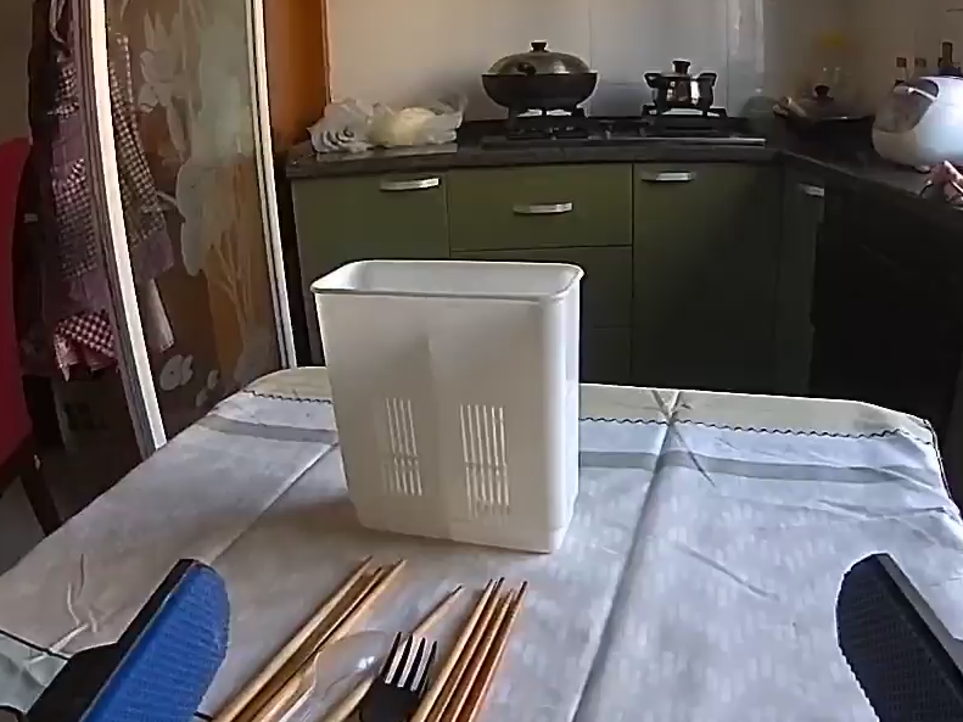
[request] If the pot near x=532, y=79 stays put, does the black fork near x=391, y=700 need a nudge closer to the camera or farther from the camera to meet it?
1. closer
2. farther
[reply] 2
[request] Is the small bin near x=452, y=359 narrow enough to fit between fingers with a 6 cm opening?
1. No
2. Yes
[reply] 1
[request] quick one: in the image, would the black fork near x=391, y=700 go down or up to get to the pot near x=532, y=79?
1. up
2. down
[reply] 1
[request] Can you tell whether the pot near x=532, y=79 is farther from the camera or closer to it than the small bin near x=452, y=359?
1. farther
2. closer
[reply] 1
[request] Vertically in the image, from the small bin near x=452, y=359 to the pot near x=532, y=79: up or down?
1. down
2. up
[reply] 2
